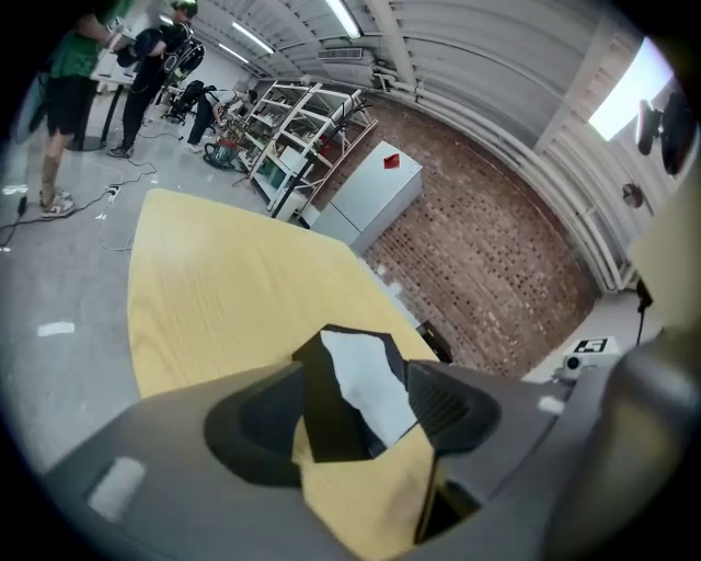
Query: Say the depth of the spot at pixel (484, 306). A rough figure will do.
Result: ~1.6 m
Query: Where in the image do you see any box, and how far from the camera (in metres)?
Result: (328, 411), 0.1 m
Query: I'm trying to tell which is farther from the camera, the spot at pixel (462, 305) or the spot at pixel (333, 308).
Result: The spot at pixel (462, 305)
